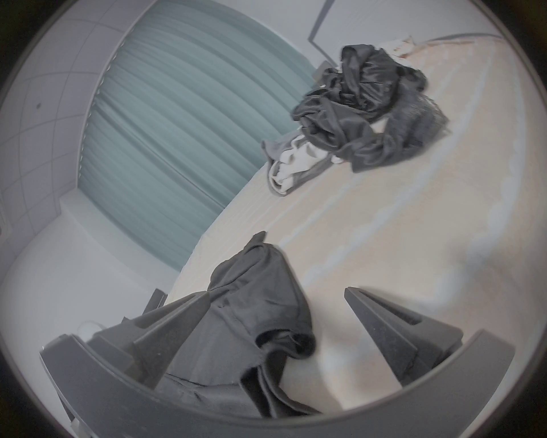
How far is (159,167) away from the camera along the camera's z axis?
131.7 cm

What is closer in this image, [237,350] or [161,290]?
[237,350]

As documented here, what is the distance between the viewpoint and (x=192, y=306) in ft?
0.228

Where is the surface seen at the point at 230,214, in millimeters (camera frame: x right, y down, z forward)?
(-237, -26, 800)

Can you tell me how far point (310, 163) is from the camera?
24.5 cm

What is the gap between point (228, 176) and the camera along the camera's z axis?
1506mm

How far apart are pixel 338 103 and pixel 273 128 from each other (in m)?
1.319

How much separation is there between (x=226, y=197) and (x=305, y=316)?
1.638m

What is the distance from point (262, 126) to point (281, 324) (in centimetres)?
155.3

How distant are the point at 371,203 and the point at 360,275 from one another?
0.075 meters

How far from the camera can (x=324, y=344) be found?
86 millimetres

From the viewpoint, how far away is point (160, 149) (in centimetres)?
123.1

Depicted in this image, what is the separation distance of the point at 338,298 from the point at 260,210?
0.327 metres

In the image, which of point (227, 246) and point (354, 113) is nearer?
point (354, 113)

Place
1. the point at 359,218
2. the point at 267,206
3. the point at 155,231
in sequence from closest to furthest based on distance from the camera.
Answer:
the point at 359,218 < the point at 267,206 < the point at 155,231

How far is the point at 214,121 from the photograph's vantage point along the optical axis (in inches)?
47.72

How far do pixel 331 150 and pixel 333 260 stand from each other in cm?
18.1

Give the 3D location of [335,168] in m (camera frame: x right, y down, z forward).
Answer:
(0.104, -0.085, 0.230)

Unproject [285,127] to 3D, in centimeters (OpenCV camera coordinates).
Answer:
(12.1, -91.4, 132.0)

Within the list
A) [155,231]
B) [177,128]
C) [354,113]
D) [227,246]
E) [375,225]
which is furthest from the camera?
[155,231]

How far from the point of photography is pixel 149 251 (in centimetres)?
181.8

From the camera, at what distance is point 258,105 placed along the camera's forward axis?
1.193 meters

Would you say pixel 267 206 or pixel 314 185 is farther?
pixel 267 206
